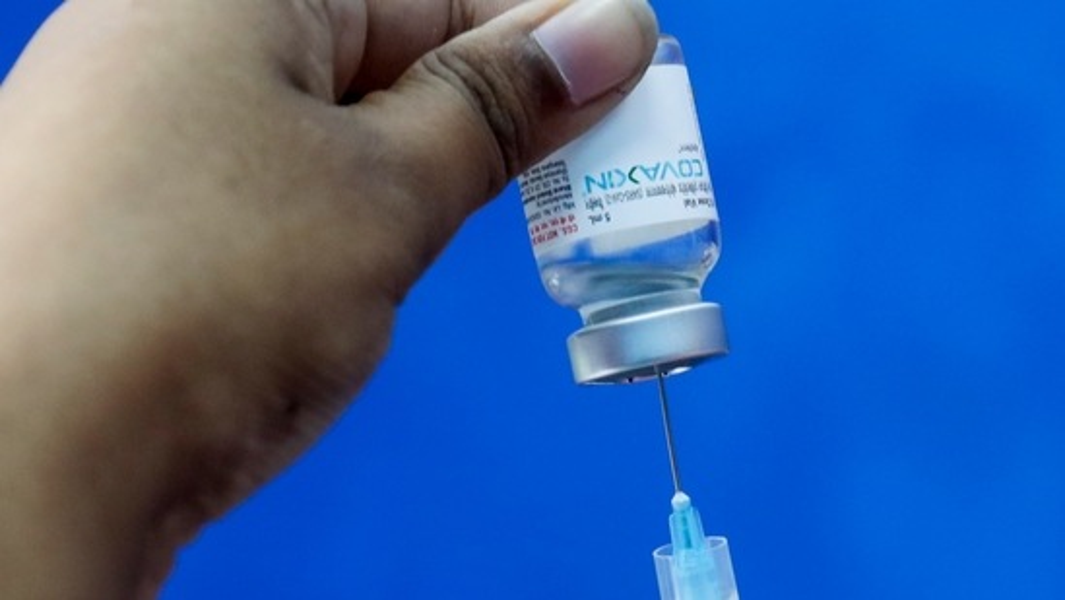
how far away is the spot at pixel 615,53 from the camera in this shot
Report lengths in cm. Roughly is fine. 24cm
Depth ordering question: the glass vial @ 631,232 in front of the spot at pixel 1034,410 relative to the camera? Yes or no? Yes
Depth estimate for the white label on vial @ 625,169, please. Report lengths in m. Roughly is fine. 0.25m
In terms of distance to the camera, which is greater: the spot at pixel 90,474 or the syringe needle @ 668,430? The syringe needle @ 668,430
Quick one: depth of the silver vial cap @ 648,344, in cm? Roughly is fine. 26cm
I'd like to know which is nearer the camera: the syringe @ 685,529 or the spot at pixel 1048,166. The syringe @ 685,529
